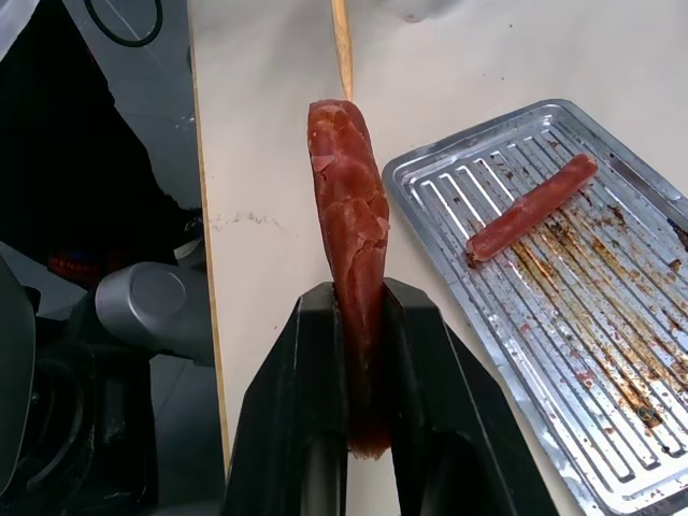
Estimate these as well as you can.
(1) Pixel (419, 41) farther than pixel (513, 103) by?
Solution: The gap is 0.048 m.
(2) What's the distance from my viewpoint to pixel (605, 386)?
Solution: Depth: 0.201 m.
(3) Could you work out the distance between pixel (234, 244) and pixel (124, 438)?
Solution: Roughly 0.174 m.
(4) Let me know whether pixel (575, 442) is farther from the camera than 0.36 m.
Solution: no
